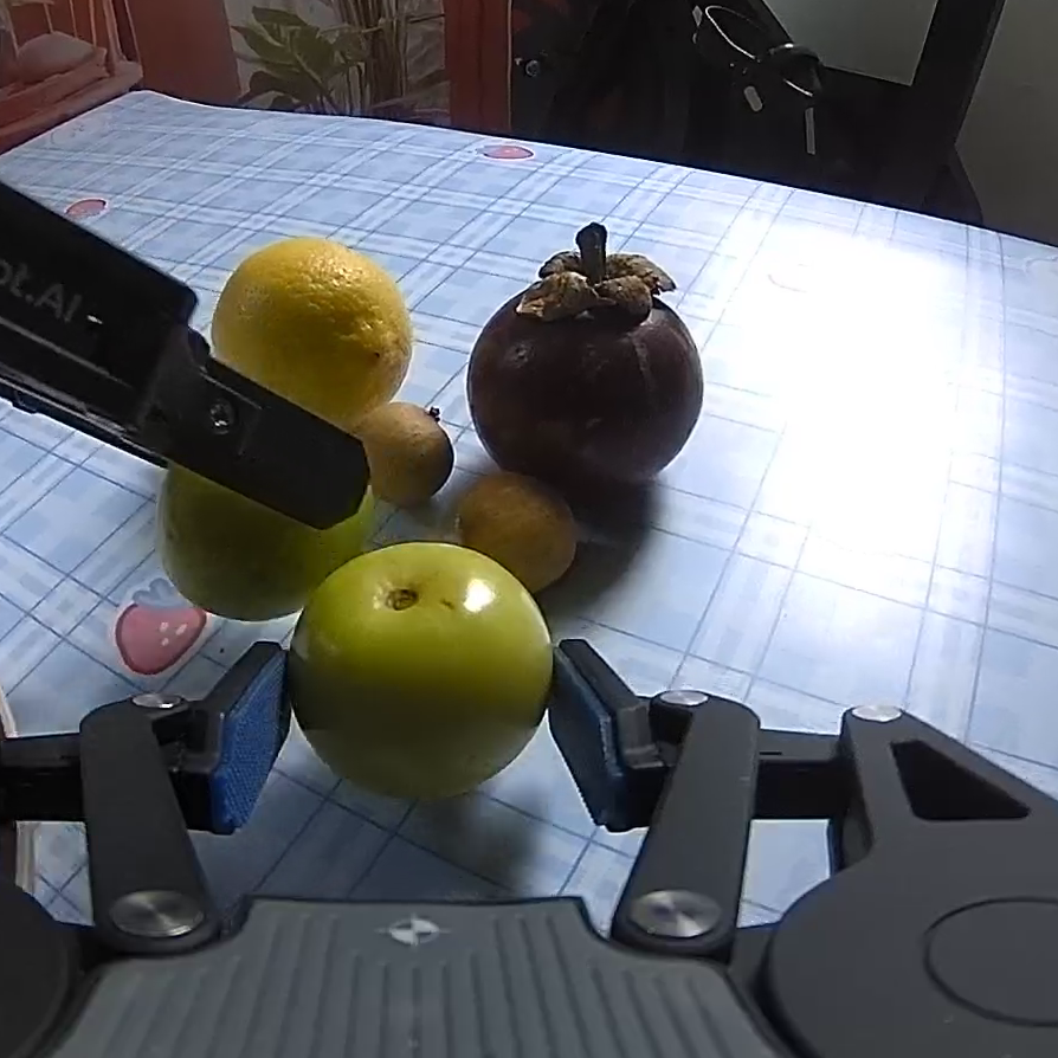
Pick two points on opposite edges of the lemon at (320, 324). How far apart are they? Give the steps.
Real span ≈ 5.6 cm
Edge pixels: (231, 276), (406, 370)
Apparent span = √((406 - 231)² + (370 - 276)²) = 199 px
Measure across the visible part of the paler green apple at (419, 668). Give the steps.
Real span ≈ 4.0 cm
Edge pixels: (412, 798), (426, 543)
Apparent span = √((426 - 412)² + (798 - 543)²) = 255 px
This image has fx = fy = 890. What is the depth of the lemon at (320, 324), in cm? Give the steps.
Depth = focal length · real span / apparent span = 890 · 5.6 / 199 = 25.0 cm
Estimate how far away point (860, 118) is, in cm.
80.2
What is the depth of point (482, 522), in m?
0.194
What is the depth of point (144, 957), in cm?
5.3
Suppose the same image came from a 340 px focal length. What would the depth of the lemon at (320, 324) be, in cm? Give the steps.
Depth = focal length · real span / apparent span = 340 · 5.6 / 199 = 9.6 cm
